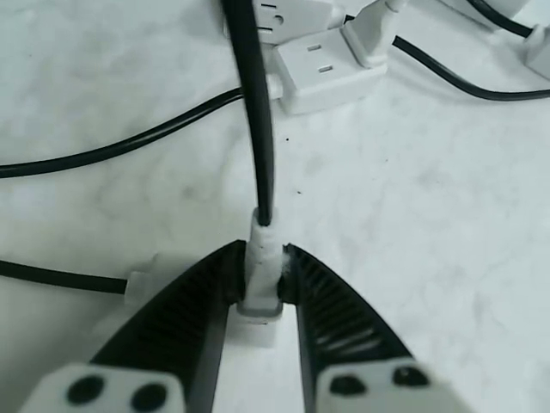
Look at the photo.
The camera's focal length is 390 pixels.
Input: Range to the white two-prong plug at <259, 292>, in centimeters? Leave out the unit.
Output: 12.5
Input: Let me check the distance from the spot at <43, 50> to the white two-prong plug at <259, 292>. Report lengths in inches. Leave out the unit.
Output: 5.9
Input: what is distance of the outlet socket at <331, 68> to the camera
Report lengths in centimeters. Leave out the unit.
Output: 17.0
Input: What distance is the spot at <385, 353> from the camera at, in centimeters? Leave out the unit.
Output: 8.5
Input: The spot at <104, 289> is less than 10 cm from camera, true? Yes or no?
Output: No.
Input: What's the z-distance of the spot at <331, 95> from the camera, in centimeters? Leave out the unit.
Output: 17.6
